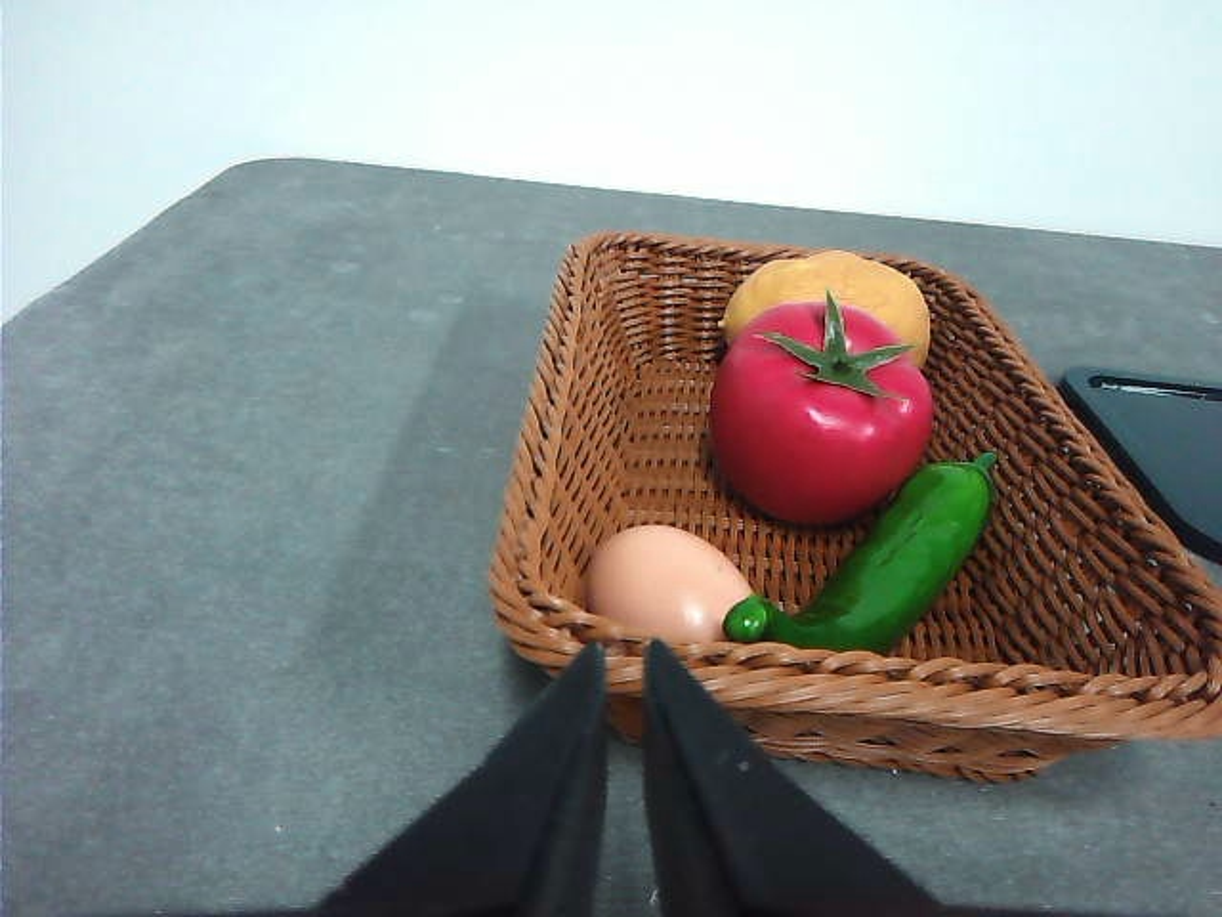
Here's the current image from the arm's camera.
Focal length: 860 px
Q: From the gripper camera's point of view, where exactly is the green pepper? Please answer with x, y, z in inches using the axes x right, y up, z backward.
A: (3.9, -1.0, -11.4)
